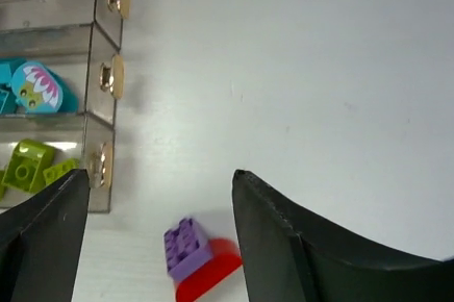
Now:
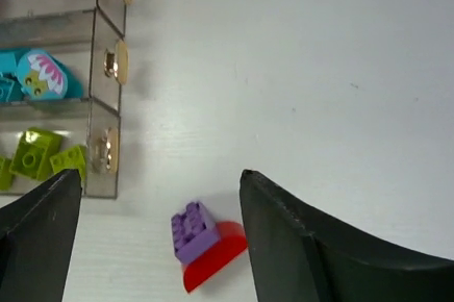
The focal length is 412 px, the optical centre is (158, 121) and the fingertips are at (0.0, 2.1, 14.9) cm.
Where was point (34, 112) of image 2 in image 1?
[28, 124]
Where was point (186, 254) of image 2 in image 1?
[179, 272]
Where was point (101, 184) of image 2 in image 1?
[95, 198]
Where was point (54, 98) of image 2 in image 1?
[49, 111]
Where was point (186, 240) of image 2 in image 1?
[179, 258]
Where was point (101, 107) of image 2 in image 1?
[96, 121]
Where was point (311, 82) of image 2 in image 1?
[305, 97]
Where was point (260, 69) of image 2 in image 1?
[255, 84]
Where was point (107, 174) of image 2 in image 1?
[101, 188]
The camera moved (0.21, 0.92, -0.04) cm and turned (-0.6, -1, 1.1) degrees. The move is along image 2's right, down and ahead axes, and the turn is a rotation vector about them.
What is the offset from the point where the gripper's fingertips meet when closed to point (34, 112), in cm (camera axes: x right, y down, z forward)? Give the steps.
Match in image 1: (28, 124)
Lens distortion: small
Corrected for the turn = (28, 124) rotated by (0.6, 1, -1.1) degrees = (36, 122)
Shift in y = 122 - 112 = 10 px
Pixels from centre = 122 - 121 = 1 px
Depth = (focal length * move down - pixels from centre * move ahead) / shift = (412 * 0.92 - 1 * (-0.04)) / 10 = (379.04 - (-0.04)) / 10 = 379.08 / 10 = 37.9 cm
Right of the camera = (x - centre x) * depth / focal length = (34 - 158) * 37.9 / 412 = -11.4 cm
Down from the camera = (y - centre y) * depth / focal length = (112 - 121) * 37.9 / 412 = -0.8 cm
Offset = (right, down, depth) - fingertips = (-11.4, -0.8, 37.9) - (0.0, 2.1, 14.9) = (-11.4, -2.9, 23.0) cm
Would closing now pinch that exact spot? no
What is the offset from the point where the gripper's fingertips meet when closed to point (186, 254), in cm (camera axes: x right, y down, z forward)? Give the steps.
Match in image 1: (179, 272)
Lens distortion: small
Corrected for the turn = (179, 272) rotated by (0.6, 1, -1.1) degrees = (189, 267)
Shift in y = 267 - 254 = 13 px
Pixels from centre = 267 - 121 = 146 px
Depth = (focal length * move down - pixels from centre * move ahead) / shift = (412 * 0.92 - 146 * (-0.04)) / 13 = (379.04 - (-5.84)) / 13 = 384.88 / 13 = 29.6 cm
Right of the camera = (x - centre x) * depth / focal length = (186 - 158) * 29.6 / 412 = 2.0 cm
Down from the camera = (y - centre y) * depth / focal length = (254 - 121) * 29.6 / 412 = 9.6 cm
Offset = (right, down, depth) - fingertips = (2.0, 9.6, 29.6) - (0.0, 2.1, 14.9) = (2.0, 7.5, 14.7) cm
Would closing now pinch that exact spot? no
